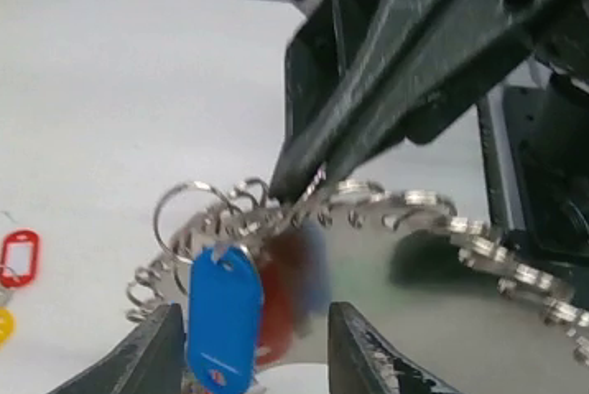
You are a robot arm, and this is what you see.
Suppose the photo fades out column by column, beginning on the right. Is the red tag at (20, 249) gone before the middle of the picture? no
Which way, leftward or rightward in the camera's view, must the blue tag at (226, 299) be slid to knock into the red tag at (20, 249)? leftward
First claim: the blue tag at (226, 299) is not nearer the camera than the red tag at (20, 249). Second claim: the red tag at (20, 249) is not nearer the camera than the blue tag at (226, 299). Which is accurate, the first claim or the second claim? the second claim
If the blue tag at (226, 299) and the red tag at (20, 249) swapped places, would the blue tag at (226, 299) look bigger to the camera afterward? no
